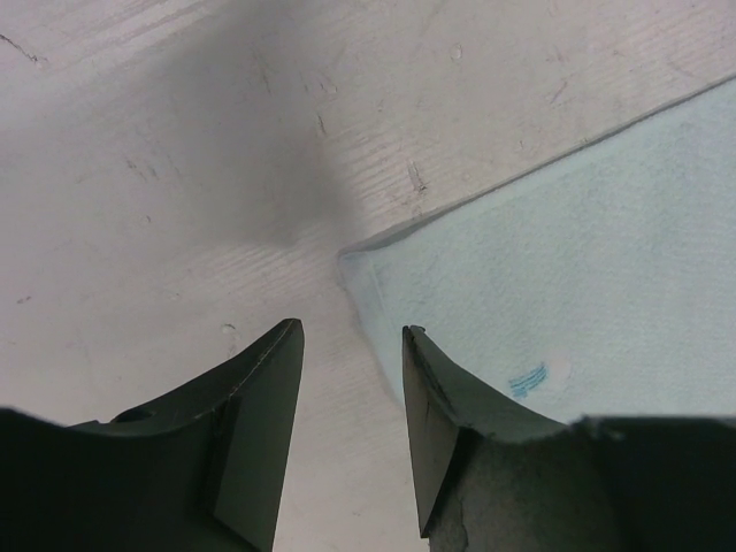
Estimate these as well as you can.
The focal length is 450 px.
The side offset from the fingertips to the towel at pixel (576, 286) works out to ten centimetres to the right.
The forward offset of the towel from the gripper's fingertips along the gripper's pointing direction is five centimetres.
